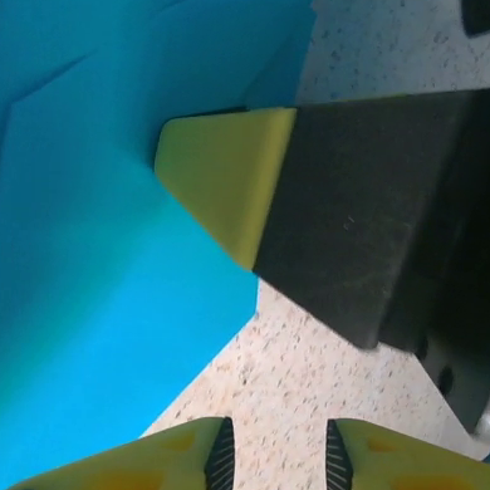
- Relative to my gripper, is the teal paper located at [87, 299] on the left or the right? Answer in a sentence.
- In the photo, the teal paper is found to the left of the gripper.
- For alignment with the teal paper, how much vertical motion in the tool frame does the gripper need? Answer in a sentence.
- In the eye-in-hand camera, the up/down gap between the gripper's aim and the teal paper is 9 millimetres up.
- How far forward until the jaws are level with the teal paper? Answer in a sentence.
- The forward offset of the teal paper from the gripper's fingertips along the approach axis is 37 millimetres.
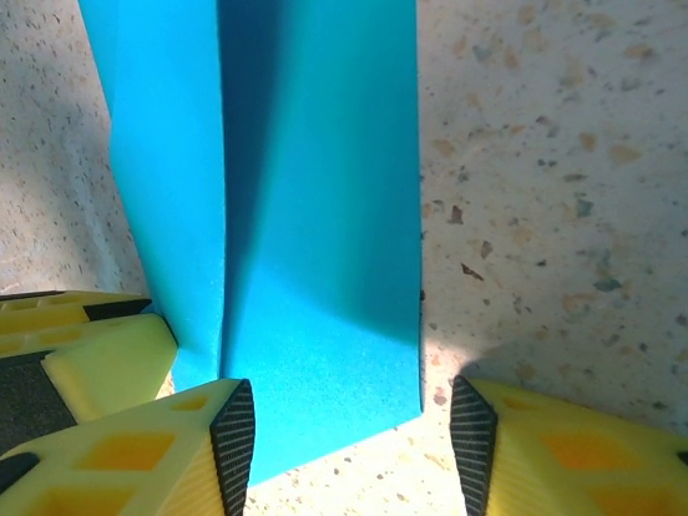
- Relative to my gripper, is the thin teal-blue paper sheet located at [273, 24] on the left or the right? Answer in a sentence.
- In the photo, the thin teal-blue paper sheet located at [273, 24] is found to the left of the gripper.
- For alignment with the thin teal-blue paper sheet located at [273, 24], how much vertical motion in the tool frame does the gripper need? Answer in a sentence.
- In the eye-in-hand camera, the up/down gap between the gripper's aim and the thin teal-blue paper sheet located at [273, 24] is 65 millimetres up.
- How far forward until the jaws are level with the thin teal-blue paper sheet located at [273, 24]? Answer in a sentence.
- The forward offset of the thin teal-blue paper sheet located at [273, 24] from the gripper's fingertips along the approach axis is 26 millimetres.
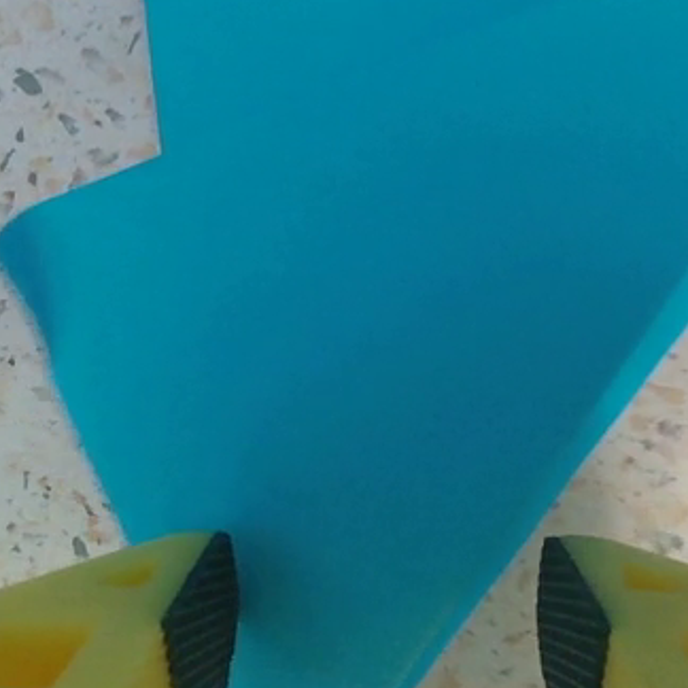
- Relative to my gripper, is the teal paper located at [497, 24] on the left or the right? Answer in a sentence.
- In the photo, the teal paper is found to the right of the gripper.
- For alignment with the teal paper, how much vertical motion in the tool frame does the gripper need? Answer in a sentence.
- In the eye-in-hand camera, the up/down gap between the gripper's aim and the teal paper is 51 millimetres up.
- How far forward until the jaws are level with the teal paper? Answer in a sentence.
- The forward offset of the teal paper from the gripper's fingertips along the approach axis is 53 millimetres.
